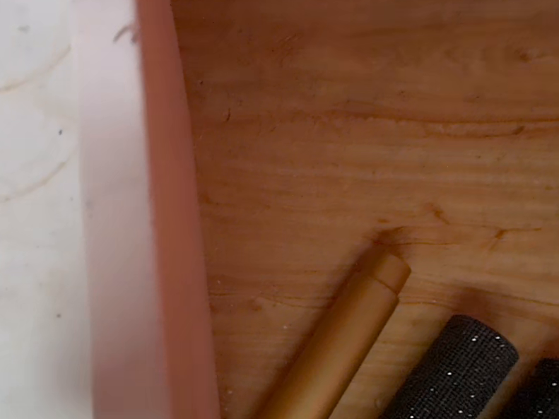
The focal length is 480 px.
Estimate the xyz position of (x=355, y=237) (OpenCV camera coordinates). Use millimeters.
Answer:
(48, 19, 372)

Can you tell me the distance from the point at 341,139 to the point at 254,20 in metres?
0.113

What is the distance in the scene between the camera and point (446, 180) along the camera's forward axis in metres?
0.386

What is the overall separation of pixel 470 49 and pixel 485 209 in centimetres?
11.1

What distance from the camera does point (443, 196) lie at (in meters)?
0.383

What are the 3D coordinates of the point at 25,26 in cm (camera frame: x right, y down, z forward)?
(-6.6, -4.6, 11.4)

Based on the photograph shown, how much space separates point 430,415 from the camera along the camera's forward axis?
0.330 meters

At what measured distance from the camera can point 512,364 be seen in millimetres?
343

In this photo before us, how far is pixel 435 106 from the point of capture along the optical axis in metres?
0.395

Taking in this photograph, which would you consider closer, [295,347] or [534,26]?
[295,347]

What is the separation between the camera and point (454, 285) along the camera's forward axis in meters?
0.373

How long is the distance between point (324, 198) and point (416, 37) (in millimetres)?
134

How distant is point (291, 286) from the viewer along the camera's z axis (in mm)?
362

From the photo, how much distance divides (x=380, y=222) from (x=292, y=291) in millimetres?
77

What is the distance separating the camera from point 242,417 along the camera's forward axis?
1.125 feet

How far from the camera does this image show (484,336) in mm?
337

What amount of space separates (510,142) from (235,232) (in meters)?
0.197

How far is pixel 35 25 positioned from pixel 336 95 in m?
0.296

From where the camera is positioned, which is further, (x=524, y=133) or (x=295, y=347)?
(x=524, y=133)

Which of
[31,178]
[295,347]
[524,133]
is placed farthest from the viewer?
[524,133]

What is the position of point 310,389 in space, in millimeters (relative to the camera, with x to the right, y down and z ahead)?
(17, 111, 333)

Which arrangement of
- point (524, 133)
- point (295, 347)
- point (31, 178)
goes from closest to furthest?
point (31, 178)
point (295, 347)
point (524, 133)
